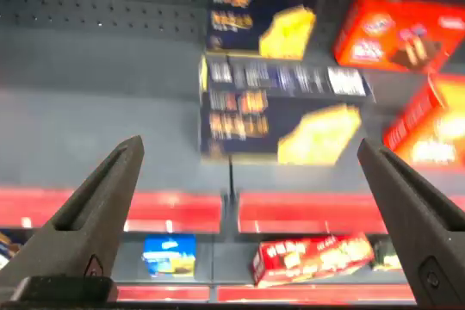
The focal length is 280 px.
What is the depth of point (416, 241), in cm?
8.5
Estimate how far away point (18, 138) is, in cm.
31.1
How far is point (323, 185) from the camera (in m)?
0.310
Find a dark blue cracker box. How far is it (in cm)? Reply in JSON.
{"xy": [170, 249], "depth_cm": 53.5}
